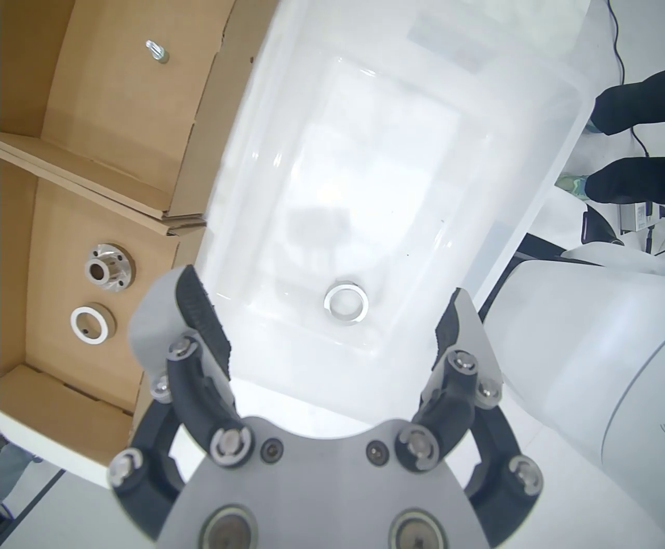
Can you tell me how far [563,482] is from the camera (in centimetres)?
123.8

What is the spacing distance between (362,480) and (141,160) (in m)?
0.324

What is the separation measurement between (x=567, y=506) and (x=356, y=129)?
2364 millimetres

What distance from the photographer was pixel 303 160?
9.67 inches

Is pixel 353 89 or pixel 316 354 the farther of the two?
pixel 316 354

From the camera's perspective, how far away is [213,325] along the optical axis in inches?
3.87

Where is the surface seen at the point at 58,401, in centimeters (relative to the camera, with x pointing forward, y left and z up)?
(30.4, 35.9, -16.6)

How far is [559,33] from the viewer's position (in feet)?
0.670

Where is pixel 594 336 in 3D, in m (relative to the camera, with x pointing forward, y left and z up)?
(0.208, -0.246, -0.054)

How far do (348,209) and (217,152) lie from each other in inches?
5.40

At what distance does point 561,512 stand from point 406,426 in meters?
2.374

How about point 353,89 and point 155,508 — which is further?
point 353,89

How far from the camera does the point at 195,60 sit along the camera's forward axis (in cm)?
22.1

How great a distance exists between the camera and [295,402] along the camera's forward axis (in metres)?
0.322

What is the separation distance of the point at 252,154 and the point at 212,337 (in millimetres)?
212

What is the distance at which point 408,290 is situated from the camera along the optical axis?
0.915 ft

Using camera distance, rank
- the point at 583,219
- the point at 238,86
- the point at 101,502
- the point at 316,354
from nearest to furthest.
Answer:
1. the point at 238,86
2. the point at 316,354
3. the point at 101,502
4. the point at 583,219

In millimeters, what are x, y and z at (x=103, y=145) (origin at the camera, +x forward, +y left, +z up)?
(244, 232, 139)

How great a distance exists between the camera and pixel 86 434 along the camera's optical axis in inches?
11.40

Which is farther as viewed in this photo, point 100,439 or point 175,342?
point 100,439

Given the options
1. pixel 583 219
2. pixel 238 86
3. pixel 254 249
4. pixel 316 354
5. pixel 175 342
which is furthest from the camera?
pixel 583 219

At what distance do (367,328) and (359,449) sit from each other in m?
0.239

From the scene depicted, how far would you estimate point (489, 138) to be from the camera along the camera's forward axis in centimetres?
23.5
